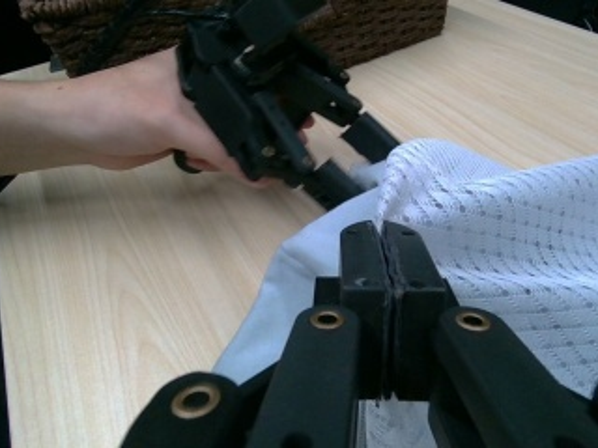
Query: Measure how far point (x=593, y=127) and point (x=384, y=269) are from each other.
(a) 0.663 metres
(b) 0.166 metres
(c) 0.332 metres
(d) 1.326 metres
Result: c
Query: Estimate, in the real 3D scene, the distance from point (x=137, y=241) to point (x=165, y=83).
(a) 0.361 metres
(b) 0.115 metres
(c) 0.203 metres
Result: b
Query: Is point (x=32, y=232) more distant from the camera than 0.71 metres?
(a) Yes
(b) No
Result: b
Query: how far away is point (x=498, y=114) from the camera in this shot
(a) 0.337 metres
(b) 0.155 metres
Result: a
